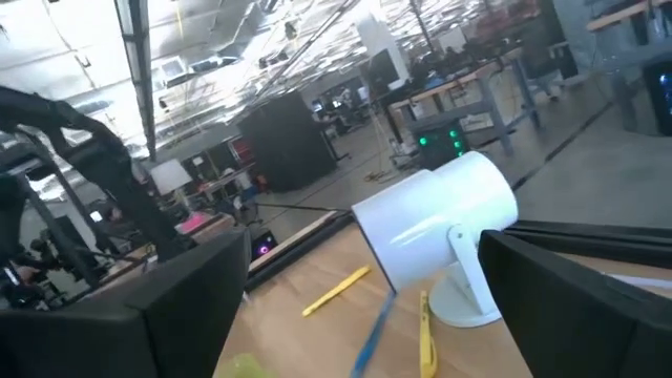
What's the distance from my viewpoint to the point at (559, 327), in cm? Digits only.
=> 7.3
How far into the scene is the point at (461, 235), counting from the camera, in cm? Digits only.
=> 32.9
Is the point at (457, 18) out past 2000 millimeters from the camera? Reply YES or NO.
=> YES
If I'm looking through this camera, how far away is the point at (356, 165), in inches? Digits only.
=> 178.6
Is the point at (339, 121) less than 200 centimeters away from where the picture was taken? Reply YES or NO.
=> NO
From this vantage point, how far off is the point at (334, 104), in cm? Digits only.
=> 475.1
